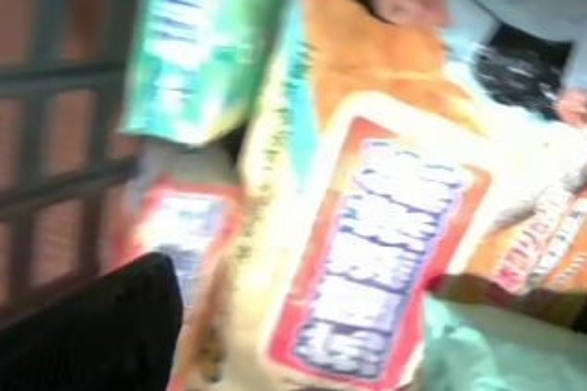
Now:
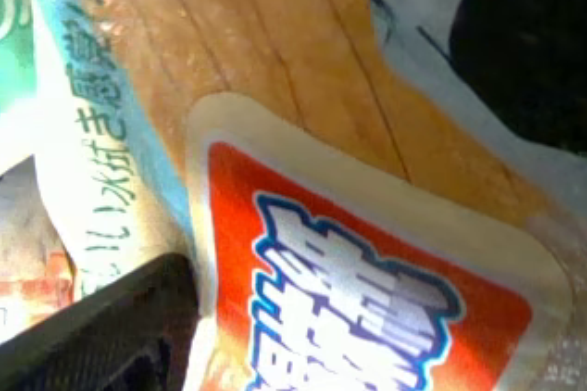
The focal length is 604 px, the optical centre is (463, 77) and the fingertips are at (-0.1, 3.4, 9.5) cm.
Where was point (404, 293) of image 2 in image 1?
[438, 179]
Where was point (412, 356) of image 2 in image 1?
[437, 213]
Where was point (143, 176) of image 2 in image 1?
[297, 134]
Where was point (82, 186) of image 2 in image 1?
[266, 140]
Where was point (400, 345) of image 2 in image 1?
[426, 211]
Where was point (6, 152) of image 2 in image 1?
[234, 122]
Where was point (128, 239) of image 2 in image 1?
[277, 166]
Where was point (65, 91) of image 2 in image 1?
[278, 92]
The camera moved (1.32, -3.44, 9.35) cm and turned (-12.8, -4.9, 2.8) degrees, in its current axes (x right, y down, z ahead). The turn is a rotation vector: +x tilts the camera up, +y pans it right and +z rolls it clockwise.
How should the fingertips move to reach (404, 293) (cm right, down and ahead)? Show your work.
In image 1: (438, 179)
Lens distortion: small
With the camera's turn undone = (438, 179) rotated by (12.8, 4.9, -2.8) degrees = (492, 43)
Parallax in y = 43 - 293 = -250 px
Pixels from centre = 43 - 77 = -34 px
Depth = (focal length * move down - pixels from centre * move ahead) / parallax = (604 * (-3.44) - (-34) * 9.35) / (-250) = (-2077.76 - (-317.9)) / (-250) = -1759.86 / (-250) = 7.0 cm
Right of the camera = (x - centre x) * depth / focal length = (404 - 463) * 7.0 / 604 = -0.7 cm
Down from the camera = (y - centre y) * depth / focal length = (293 - 77) * 7.0 / 604 = 2.5 cm
Offset = (right, down, depth) - fingertips = (-0.7, 2.5, 7.0) - (-0.1, 3.4, 9.5) = (-0.6, -0.9, -2.5) cm
Would the fingertips close on that exact spot? no
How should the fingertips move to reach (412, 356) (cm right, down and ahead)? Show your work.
In image 1: (437, 213)
Lens distortion: small
With the camera's turn undone = (437, 213) rotated by (12.8, 4.9, -2.8) degrees = (492, 76)
Parallax in y = 76 - 356 = -280 px
Pixels from centre = 76 - 77 = -1 px
Depth = (focal length * move down - pixels from centre * move ahead) / parallax = (604 * (-3.44) - (-1) * 9.35) / (-280) = (-2077.76 - (-9.35)) / (-280) = -2068.41 / (-280) = 7.4 cm
Right of the camera = (x - centre x) * depth / focal length = (412 - 463) * 7.4 / 604 = -0.6 cm
Down from the camera = (y - centre y) * depth / focal length = (356 - 77) * 7.4 / 604 = 3.4 cm
Offset = (right, down, depth) - fingertips = (-0.6, 3.4, 7.4) - (-0.1, 3.4, 9.5) = (-0.5, 0.0, -2.1) cm
Would the fingertips close on that exact spot? yes
